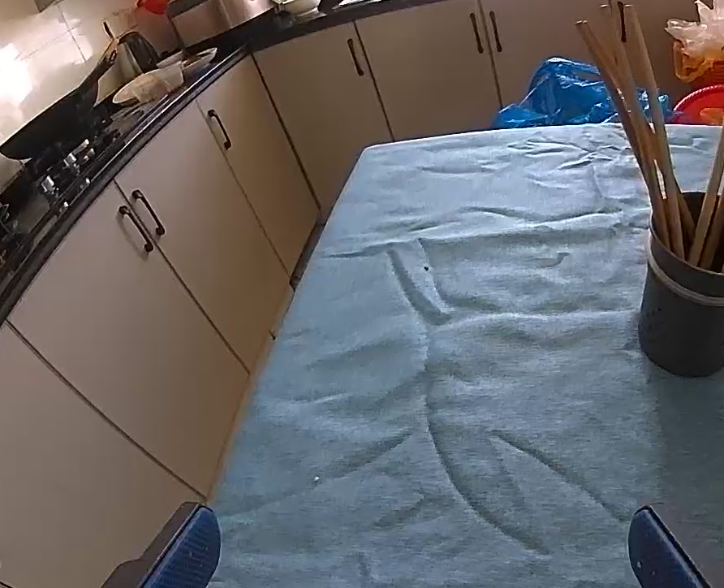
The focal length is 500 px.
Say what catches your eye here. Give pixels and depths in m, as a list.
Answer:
- blue cloth-covered table [469,554]: 0.250 m
- dark grey utensil holder [704,293]: 0.230 m

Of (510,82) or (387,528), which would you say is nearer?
(387,528)

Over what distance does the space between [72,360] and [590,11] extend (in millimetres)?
1495

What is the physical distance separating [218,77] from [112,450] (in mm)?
1011

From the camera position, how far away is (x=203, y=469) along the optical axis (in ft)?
3.736

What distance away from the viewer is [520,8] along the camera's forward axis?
1187 millimetres

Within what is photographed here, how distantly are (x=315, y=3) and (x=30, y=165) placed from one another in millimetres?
1008

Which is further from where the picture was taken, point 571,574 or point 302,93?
point 302,93

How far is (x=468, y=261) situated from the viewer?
0.428m

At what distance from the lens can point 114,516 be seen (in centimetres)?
84.4

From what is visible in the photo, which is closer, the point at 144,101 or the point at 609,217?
the point at 609,217

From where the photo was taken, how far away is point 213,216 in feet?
4.200

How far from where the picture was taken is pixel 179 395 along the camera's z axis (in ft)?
3.614

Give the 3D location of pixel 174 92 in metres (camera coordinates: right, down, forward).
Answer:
(-0.517, -0.556, 1.216)

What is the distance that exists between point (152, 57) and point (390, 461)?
172.9 centimetres

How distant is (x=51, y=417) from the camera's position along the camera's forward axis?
29.69 inches

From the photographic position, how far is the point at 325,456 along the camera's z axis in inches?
12.93

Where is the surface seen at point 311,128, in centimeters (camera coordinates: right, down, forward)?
(-18.1, -56.3, 163.4)
